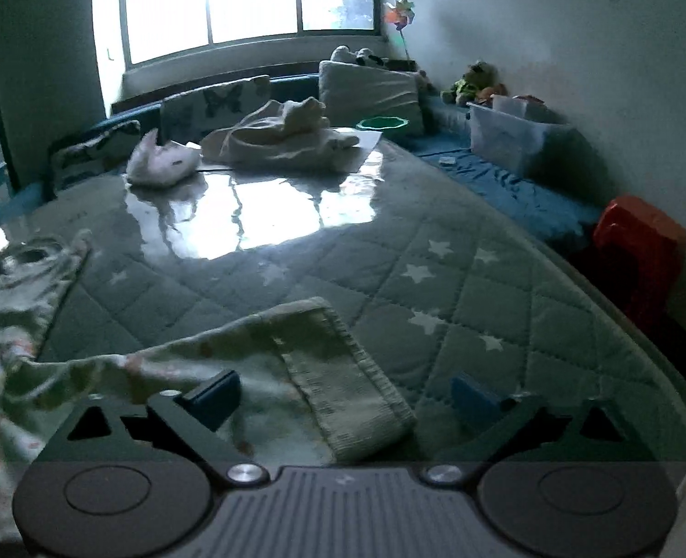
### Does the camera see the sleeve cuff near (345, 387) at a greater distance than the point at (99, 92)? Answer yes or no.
No.

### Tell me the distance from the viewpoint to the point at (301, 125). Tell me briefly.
Around 458 millimeters.

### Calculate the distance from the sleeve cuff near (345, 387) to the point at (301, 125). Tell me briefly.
approx 413 millimeters

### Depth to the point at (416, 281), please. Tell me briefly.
The camera is 227 millimeters from the point at (416, 281).

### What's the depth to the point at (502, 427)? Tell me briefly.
69 millimeters.

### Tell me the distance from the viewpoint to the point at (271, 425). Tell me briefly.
Depth: 140 millimeters.

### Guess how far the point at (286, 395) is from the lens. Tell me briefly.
Around 152 millimeters.

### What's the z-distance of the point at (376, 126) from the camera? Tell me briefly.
Somewhere near 1604 millimeters.

